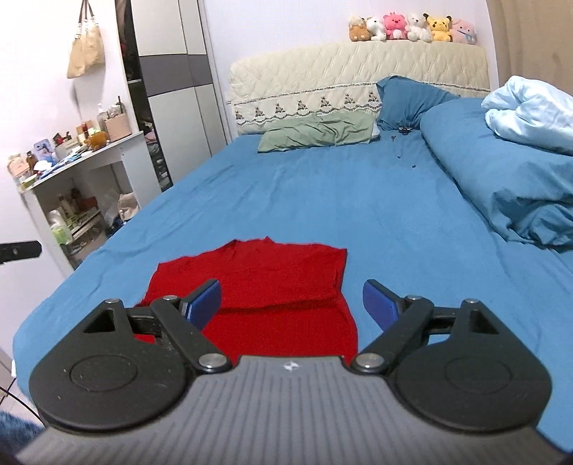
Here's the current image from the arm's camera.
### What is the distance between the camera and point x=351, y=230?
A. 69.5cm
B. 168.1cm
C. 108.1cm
A

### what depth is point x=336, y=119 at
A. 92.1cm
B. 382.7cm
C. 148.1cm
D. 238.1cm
C

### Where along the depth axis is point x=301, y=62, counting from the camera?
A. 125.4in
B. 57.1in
B

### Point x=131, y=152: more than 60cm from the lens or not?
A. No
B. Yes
B

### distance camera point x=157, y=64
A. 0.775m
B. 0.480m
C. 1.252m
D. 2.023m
C

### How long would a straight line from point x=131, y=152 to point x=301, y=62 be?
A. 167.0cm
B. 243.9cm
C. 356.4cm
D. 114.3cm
D

